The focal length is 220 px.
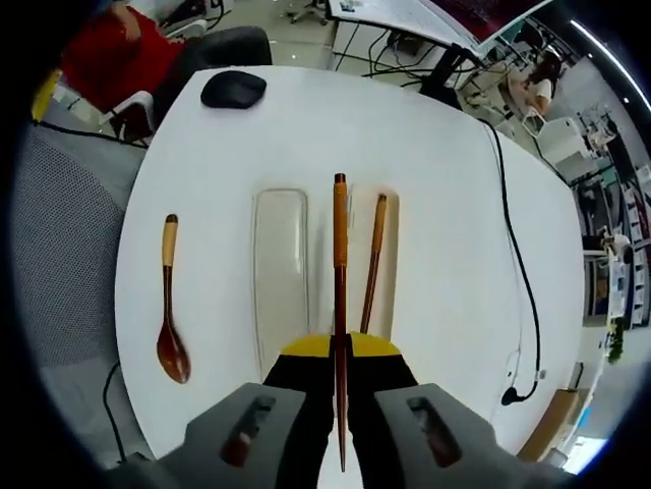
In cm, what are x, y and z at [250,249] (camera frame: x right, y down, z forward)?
(-8.3, 1.1, 19.6)

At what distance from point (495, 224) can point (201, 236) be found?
0.390 metres

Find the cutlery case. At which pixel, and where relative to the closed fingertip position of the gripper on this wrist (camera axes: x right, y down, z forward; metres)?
[393,275], offset (0.044, -0.018, 0.078)

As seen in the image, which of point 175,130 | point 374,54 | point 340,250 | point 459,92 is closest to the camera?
point 340,250

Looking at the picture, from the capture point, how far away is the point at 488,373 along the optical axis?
0.213m

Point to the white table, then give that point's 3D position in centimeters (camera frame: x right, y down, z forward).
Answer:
(448,203), at (14.4, -4.5, 25.2)

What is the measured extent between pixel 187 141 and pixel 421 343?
1.223 ft

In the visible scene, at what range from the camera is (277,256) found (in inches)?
7.84

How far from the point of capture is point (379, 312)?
199 millimetres

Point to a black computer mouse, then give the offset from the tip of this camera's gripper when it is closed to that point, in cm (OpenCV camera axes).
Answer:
(233, 90), offset (-14.5, -24.6, 7.9)

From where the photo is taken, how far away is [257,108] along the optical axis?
23.2 centimetres

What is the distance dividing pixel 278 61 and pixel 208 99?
1606 mm

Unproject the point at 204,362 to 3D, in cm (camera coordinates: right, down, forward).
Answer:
(-13.4, 12.6, 16.1)

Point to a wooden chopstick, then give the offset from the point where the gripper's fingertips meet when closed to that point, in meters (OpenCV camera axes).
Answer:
[339,266], offset (-0.010, -0.039, -0.005)

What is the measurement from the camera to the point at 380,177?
24.0 cm

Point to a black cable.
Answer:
(513, 234)

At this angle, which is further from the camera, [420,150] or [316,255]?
[420,150]

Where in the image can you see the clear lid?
(281, 266)

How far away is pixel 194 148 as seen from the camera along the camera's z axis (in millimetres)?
205

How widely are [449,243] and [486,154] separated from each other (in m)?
0.216

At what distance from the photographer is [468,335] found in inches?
8.63

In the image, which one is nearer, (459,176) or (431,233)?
(431,233)

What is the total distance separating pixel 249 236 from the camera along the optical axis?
19.8cm
